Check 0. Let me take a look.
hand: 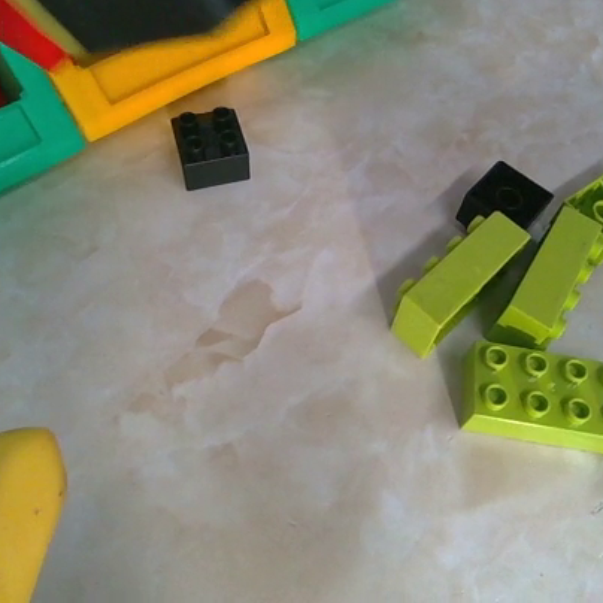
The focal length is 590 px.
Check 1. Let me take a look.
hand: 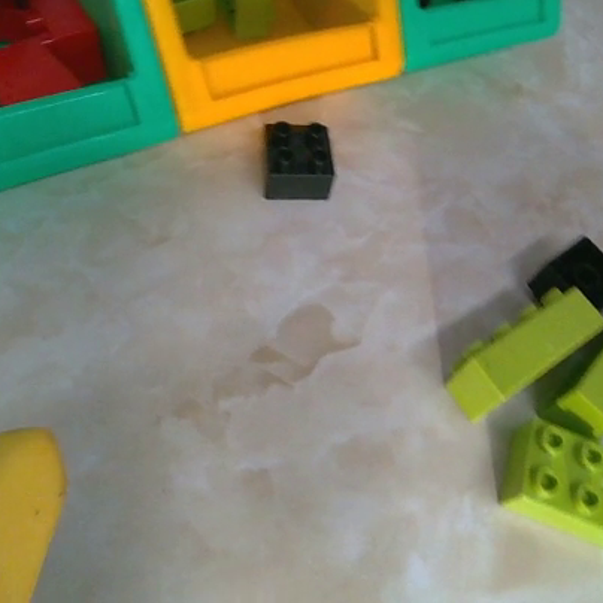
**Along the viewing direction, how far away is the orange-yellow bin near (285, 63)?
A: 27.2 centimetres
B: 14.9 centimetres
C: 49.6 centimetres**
A

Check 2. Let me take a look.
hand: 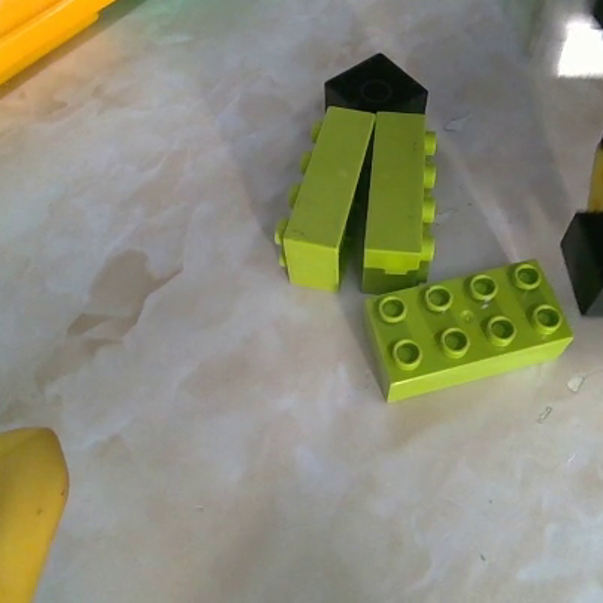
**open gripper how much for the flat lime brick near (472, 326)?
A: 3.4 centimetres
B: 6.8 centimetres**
A

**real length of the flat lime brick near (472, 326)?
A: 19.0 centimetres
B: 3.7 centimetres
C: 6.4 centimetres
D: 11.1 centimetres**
C

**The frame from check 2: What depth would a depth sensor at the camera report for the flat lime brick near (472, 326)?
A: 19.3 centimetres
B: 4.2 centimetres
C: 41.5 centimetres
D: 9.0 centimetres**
A

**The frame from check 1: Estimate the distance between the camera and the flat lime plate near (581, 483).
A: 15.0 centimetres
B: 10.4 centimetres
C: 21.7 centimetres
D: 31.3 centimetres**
C

